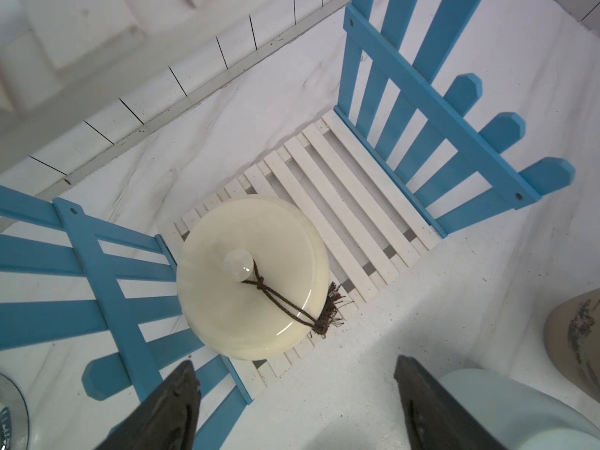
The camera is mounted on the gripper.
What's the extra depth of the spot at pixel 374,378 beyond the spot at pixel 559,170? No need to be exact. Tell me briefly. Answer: 12 centimeters.
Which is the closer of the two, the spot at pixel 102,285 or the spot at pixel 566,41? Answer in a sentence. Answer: It looks like the spot at pixel 102,285 is nearer.
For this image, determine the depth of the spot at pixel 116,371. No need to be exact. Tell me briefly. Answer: 15 centimeters, roughly.
